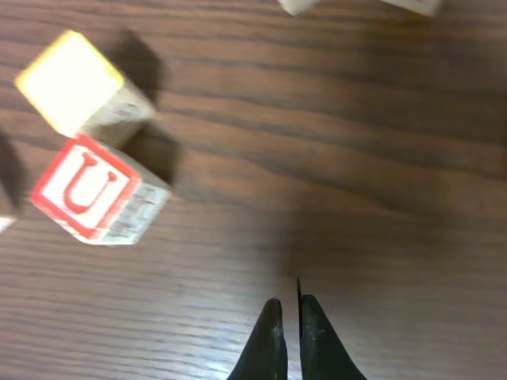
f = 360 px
Would the red-lettered cube at pixel x=99, y=193 make it through a 2cm-wide passage?
A. Yes B. No
B
Depth reading at the red-lettered cube at pixel x=99, y=193?
A. 12.6cm B. 5.2cm C. 3.3cm D. 8.1cm
A
